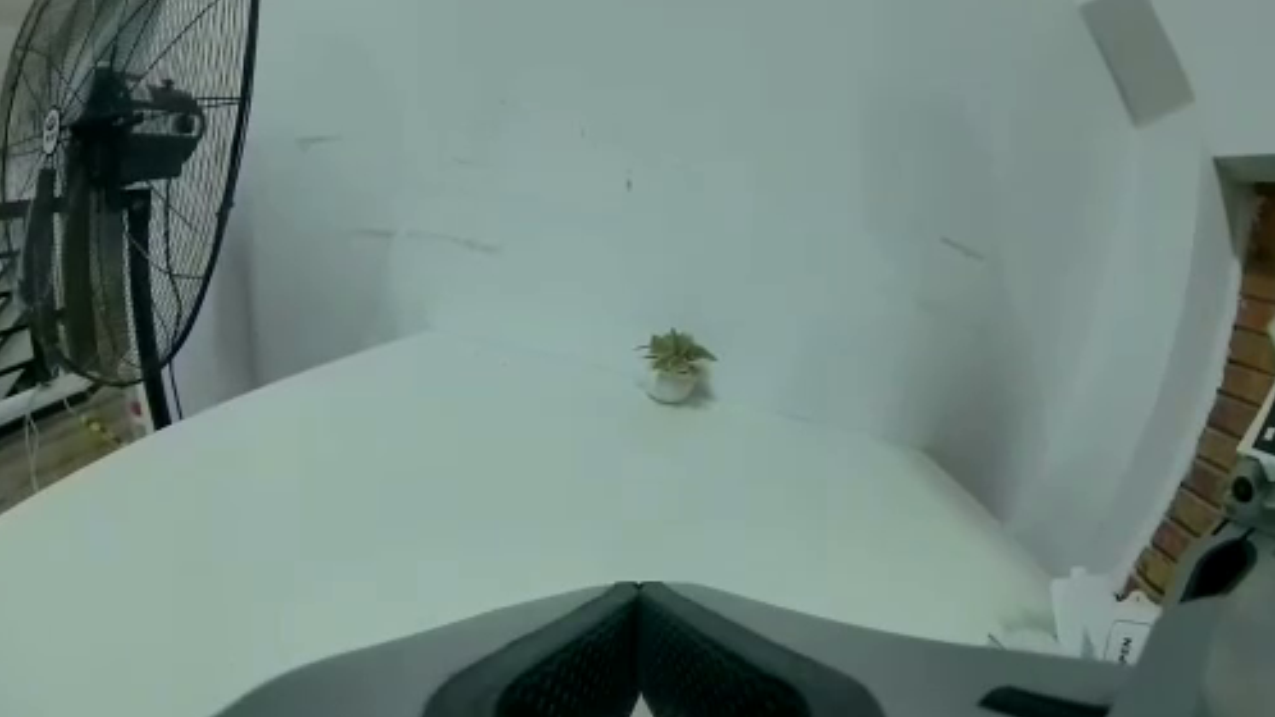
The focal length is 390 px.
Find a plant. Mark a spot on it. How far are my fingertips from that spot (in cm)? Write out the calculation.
Where the fingertips would meet: at (654, 575), depth: about 11.0 cm
Plant: at (677, 354), depth: about 44.8 cm
Forward = object depth - fingertip depth = 44.8 - 11.0 = 33.8 cm
Right of the fingertips: about 5.0 cm
Down from the fingertips: about -10.4 cm
Total distance = sqrt(forward^2 + right^2 + down^2) = sqrt(33.8^2 + 5.0^2 + (-10.4)^2) = 35.7 cm
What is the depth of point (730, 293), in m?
0.478
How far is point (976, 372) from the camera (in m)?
0.464
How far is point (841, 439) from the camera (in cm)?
47.8
